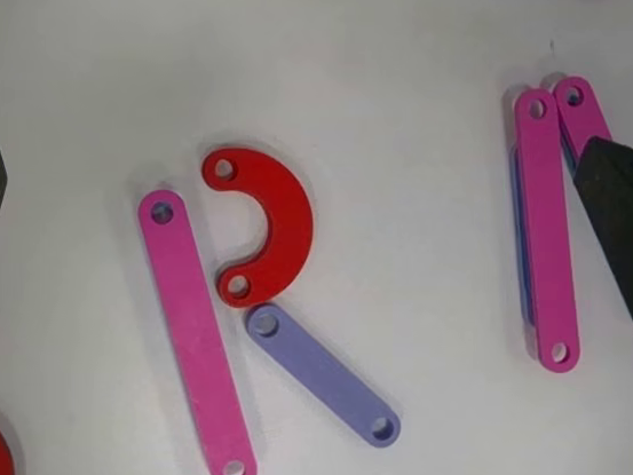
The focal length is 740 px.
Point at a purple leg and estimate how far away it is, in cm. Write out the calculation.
Position in the image: (324, 374)
Opposite edges: (251, 310), (395, 439)
Size in the image = √((395 - 251)² + (439 - 310)²) = 193 px
Actual size ≈ 8.9 cm
Distance = focal length · actual size / size in the image = 740 · 8.9 / 193 = 34.1 cm
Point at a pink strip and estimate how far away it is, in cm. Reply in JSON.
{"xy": [198, 340], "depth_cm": 30.7}
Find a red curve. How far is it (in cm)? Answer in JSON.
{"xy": [291, 226], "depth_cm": 32.0}
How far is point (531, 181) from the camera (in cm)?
33.6
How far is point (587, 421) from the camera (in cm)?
35.1
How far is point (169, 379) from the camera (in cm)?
31.6
